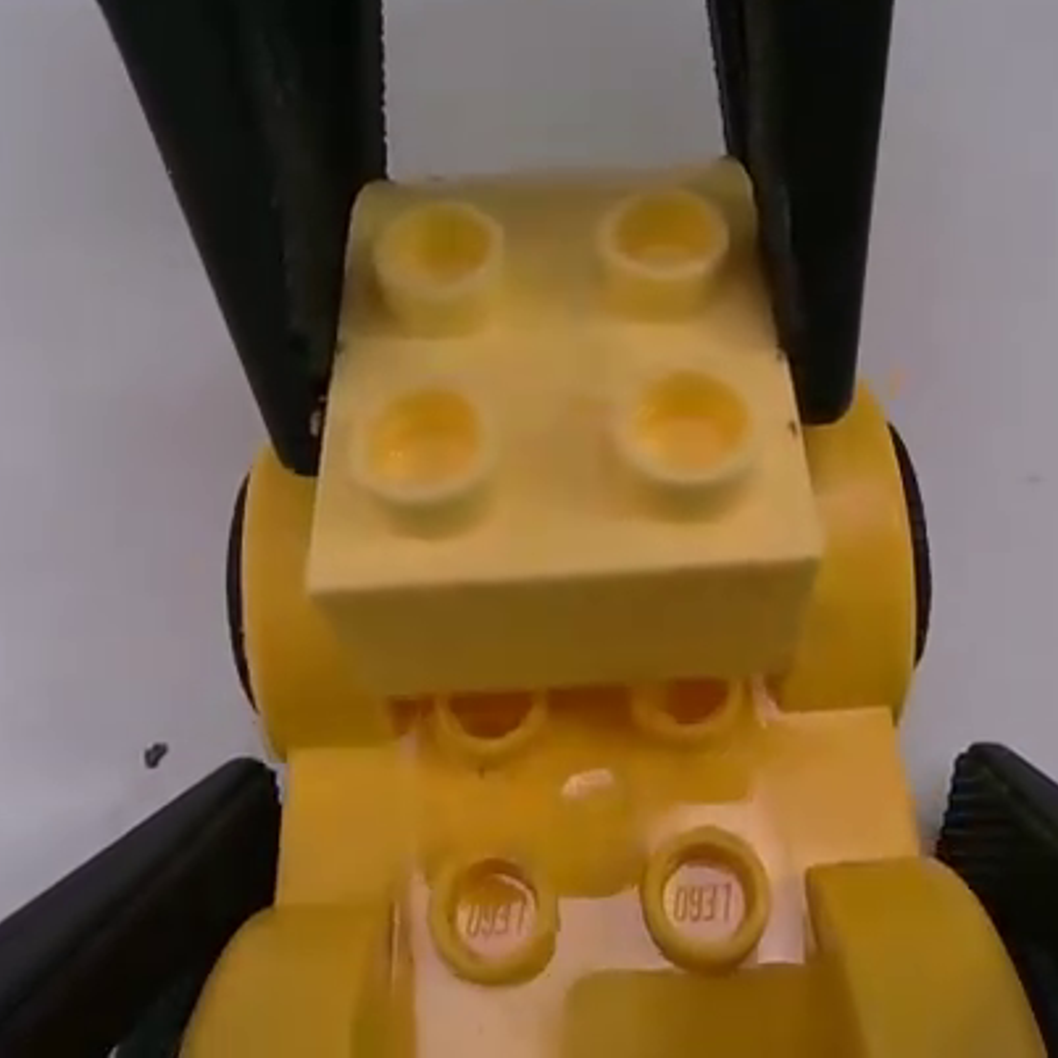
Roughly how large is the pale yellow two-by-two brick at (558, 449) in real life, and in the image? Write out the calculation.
Real span ≈ 3.9 cm
Opposite edges: (544, 178), (571, 686)
Span in the image = √((571 - 544)² + (686 - 178)²) = 509 px
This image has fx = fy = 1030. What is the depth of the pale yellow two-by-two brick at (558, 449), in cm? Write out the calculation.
Distance = focal length × real span / span in the image = 1030 × 3.9 / 509 = 7.9 cm
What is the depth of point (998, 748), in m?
0.089
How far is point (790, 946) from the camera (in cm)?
7.4
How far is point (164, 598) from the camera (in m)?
0.115
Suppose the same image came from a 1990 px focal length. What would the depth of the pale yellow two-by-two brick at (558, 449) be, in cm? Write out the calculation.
Distance = focal length × real span / span in the image = 1990 × 3.9 / 509 = 15.2 cm
